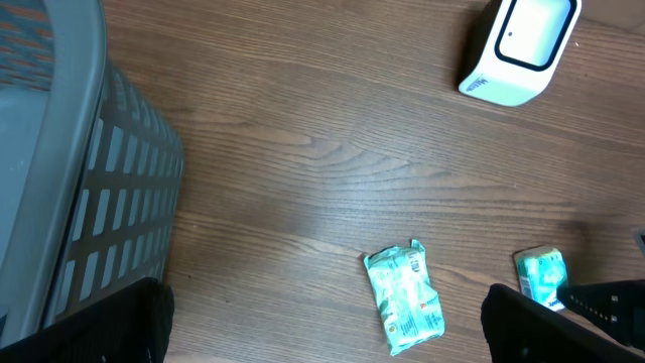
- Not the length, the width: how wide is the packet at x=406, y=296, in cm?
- 6.7 centimeters
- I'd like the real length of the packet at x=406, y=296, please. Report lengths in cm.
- 11.3 centimeters
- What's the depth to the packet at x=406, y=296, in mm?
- 385 millimeters
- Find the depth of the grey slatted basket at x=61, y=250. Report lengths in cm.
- 14.0 centimeters
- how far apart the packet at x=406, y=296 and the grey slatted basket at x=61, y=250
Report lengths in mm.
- 340 millimeters
